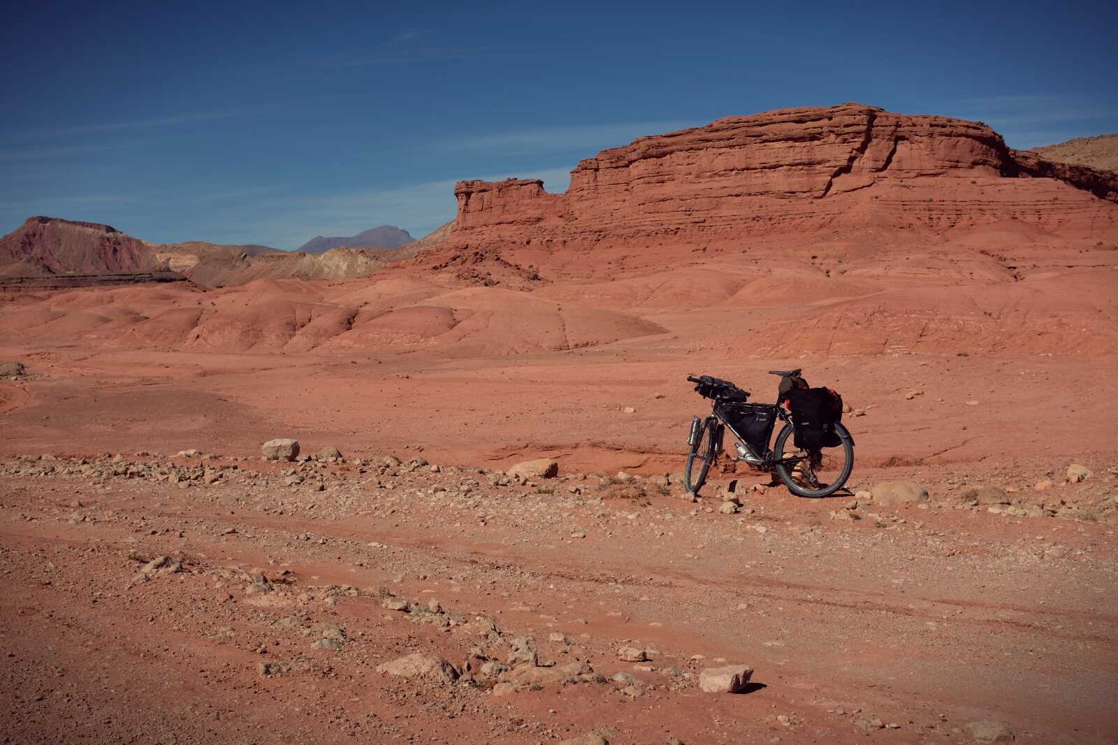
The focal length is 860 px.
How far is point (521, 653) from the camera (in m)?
4.793
